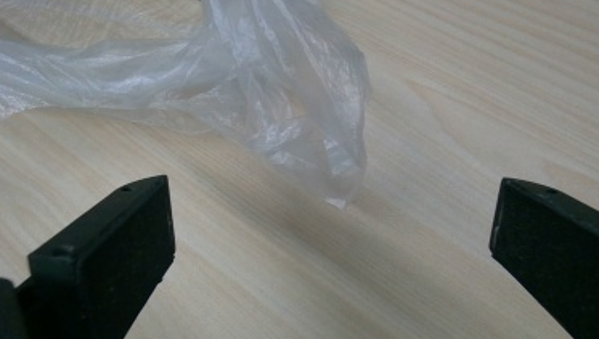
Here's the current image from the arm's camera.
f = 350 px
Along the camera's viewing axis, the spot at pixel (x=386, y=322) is 0.170 m out.
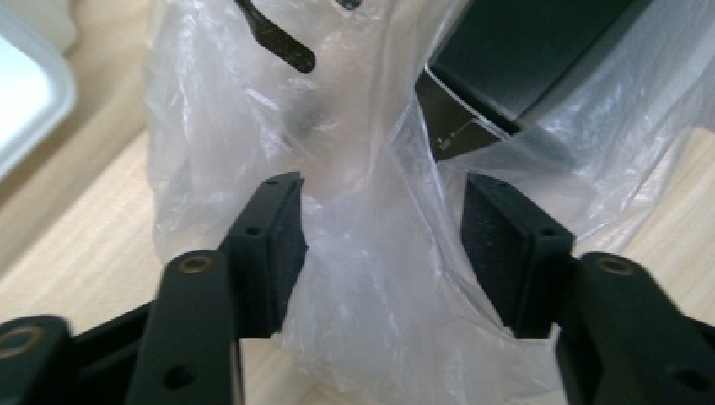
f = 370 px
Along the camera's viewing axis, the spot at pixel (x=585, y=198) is 0.135 m out.
